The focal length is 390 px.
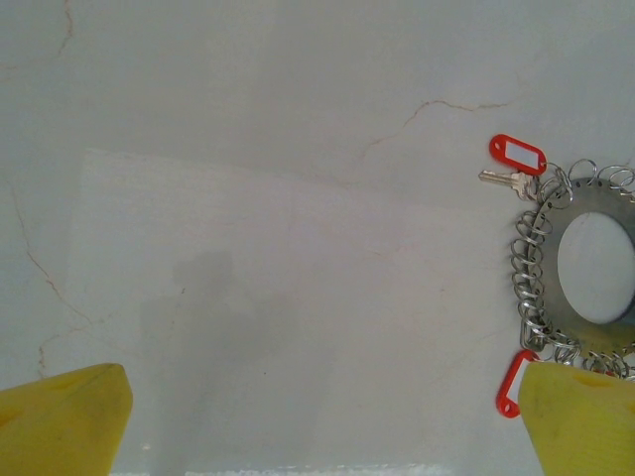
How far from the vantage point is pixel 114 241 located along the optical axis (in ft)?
0.68

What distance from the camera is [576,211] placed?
299 mm

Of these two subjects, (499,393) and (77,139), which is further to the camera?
(499,393)

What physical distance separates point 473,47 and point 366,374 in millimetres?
245

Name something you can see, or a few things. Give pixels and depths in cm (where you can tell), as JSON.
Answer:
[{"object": "ring", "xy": [549, 213]}, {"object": "red tag", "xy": [517, 155], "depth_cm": 28.7}]

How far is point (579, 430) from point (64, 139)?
24.4cm

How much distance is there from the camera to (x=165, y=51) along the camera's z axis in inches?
8.80

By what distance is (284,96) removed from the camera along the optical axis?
0.24 metres

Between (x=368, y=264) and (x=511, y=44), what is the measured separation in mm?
207

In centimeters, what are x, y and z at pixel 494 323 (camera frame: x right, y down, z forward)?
(12.3, 6.0, 27.0)

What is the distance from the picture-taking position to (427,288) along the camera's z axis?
25.8 centimetres

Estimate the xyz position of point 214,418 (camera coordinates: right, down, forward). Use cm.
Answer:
(-5.7, 10.1, 21.5)

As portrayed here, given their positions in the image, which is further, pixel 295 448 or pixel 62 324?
pixel 295 448

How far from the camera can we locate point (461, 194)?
27.2 cm

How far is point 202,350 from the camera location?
0.709ft

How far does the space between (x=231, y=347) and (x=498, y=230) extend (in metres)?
0.20

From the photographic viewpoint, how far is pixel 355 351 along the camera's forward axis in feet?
0.79

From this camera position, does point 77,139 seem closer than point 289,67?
Yes
